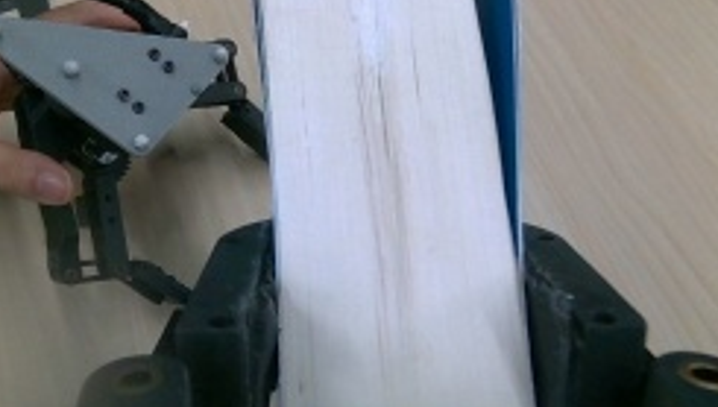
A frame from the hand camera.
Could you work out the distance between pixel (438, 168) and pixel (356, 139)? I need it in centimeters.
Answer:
1.3 cm
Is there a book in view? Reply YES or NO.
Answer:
YES
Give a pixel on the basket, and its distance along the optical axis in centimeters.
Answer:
not in the image
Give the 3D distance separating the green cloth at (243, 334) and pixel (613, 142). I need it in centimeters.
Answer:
not found
